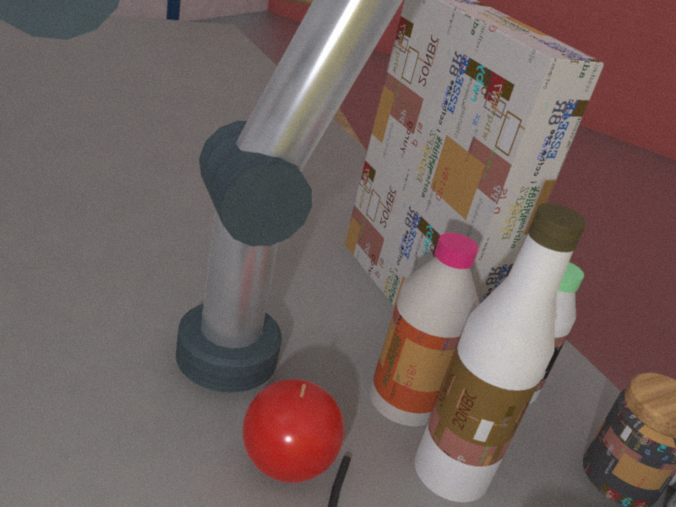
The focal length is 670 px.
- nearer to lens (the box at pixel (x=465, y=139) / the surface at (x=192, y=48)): The box at pixel (x=465, y=139).
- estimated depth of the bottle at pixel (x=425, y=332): 0.507 meters.
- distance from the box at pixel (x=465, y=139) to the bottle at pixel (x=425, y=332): 0.176 meters.
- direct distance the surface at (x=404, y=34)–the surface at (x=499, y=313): 0.328 meters.
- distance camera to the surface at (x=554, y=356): 0.584 meters.
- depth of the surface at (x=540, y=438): 0.575 meters.
